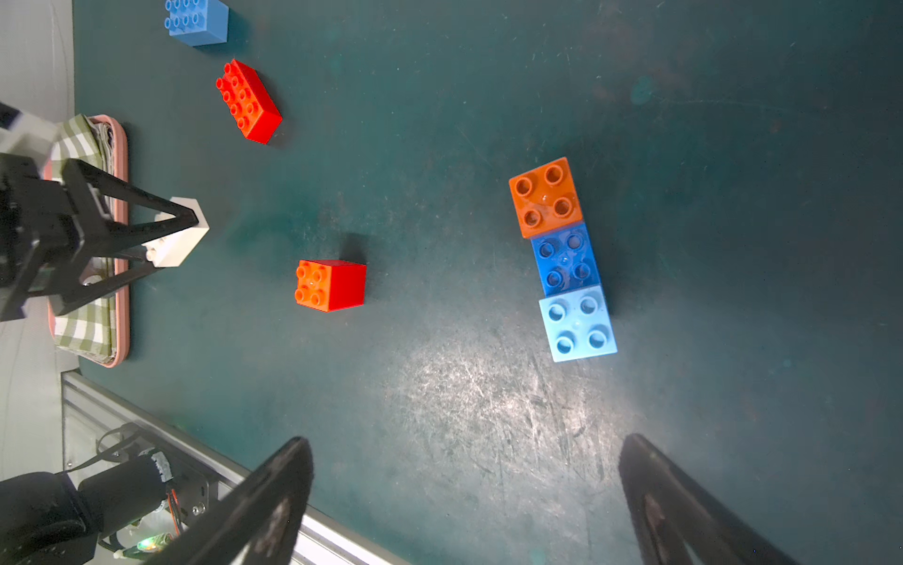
Input: Taking the blue brick seen at [575, 312] as zero, is the gripper's sideways error toward the camera's right or left?
Output: Left
Input: If the blue brick seen at [575, 312] slid straight away from the gripper, which way would it move across this image, right or left?
Output: Right
